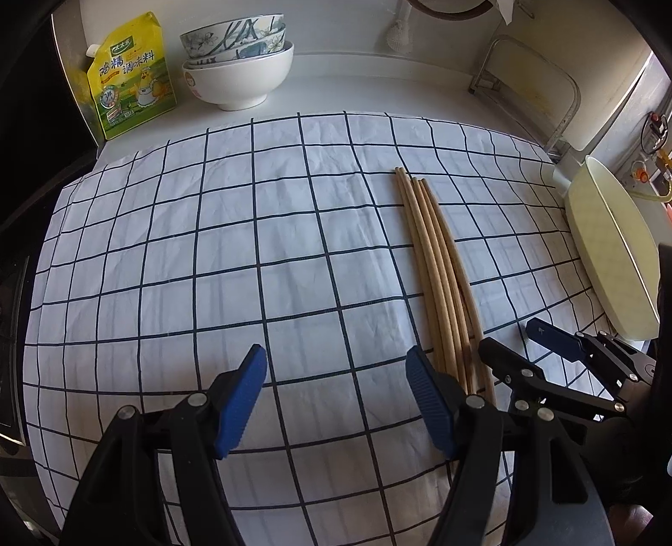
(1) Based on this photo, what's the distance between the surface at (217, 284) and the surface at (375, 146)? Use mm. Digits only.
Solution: 193
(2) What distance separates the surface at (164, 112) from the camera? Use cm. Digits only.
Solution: 26.3
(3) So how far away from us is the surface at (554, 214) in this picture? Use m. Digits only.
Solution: 0.240
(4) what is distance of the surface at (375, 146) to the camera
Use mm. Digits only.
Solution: 235
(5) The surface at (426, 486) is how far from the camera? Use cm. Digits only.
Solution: 11.4
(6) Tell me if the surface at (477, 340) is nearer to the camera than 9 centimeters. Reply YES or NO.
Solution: NO
